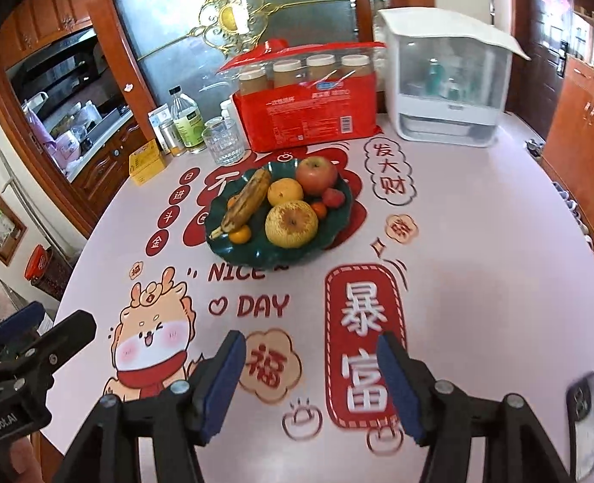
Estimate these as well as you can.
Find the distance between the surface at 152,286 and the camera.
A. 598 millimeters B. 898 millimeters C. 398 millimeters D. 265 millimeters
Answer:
C
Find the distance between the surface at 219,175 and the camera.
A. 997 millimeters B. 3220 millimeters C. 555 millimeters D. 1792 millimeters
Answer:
C
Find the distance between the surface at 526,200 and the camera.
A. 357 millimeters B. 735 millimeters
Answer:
A
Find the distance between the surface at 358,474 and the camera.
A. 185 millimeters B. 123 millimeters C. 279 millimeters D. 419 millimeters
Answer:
A
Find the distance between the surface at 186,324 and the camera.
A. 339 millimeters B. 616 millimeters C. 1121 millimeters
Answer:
A
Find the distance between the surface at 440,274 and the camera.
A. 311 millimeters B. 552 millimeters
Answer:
A
